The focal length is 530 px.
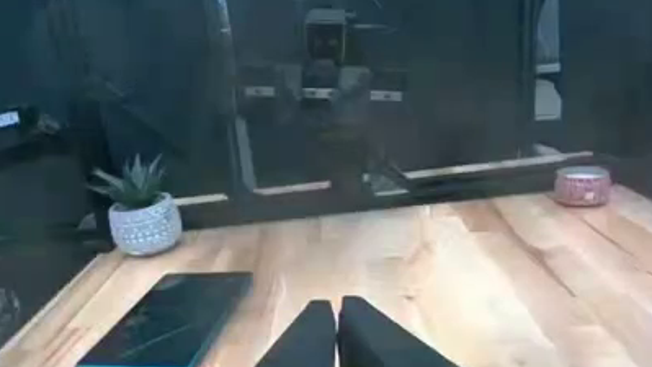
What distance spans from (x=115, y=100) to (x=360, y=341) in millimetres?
745

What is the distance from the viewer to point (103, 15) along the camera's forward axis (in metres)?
0.719

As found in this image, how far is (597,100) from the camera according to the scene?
0.776 meters

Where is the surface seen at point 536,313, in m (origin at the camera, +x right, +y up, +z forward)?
(0.177, -0.111, 0.453)

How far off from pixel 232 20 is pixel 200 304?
1.319 ft

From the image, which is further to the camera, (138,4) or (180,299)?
(138,4)

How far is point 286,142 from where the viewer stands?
0.769 meters

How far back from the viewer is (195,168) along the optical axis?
0.771m

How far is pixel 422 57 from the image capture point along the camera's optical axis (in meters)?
0.761

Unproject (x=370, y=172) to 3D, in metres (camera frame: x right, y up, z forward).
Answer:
(0.062, 0.015, 0.780)

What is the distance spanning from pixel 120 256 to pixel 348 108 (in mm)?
364

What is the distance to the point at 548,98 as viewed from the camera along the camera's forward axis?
30.66 inches

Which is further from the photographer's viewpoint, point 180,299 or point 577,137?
point 577,137

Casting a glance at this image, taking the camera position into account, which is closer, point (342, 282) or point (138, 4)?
point (342, 282)

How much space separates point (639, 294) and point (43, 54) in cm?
76.7

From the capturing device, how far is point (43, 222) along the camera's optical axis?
79.9cm

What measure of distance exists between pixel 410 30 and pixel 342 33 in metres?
0.176

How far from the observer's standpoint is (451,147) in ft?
2.604

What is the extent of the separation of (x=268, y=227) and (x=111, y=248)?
225mm

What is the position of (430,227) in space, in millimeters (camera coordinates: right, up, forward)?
(130, -57, 676)

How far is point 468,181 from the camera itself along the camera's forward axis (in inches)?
30.59
